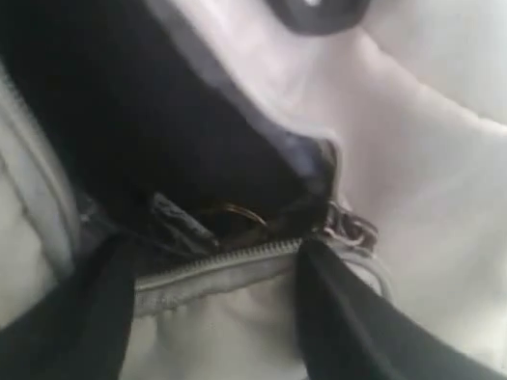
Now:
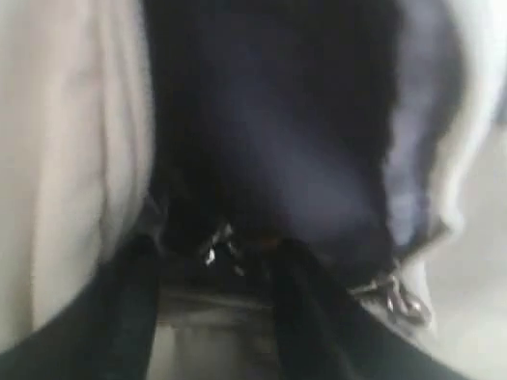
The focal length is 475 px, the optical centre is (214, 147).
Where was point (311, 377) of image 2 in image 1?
on the gripper
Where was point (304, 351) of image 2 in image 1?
on the gripper
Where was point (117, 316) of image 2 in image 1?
on the gripper
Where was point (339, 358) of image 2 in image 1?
on the gripper
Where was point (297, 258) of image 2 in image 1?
on the gripper
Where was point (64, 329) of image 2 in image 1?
on the gripper
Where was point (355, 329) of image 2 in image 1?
on the gripper
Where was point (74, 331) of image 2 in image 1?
on the gripper
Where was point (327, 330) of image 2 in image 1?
on the gripper
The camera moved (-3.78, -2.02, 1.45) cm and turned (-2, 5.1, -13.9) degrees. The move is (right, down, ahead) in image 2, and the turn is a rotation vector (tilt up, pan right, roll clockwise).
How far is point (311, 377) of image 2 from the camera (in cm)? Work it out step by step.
Same point in image 1: it moves with the camera, so can't triangulate
Depth ≈ 8.5 cm
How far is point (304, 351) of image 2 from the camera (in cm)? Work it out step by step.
Same point in image 1: it moves with the camera, so can't triangulate
Depth ≈ 9.0 cm
